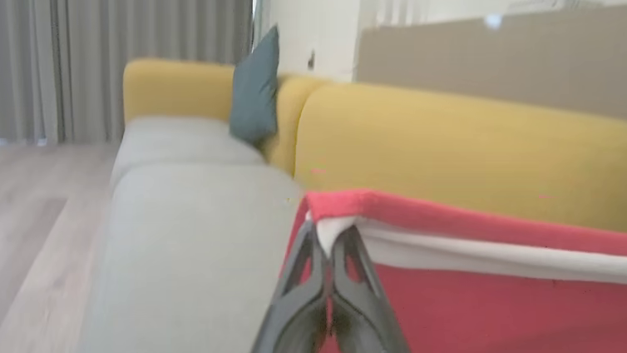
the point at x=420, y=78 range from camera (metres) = 1.4
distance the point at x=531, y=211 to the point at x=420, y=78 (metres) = 0.9
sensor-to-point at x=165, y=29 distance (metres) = 3.4
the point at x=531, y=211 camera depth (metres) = 0.6
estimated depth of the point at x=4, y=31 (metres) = 2.9
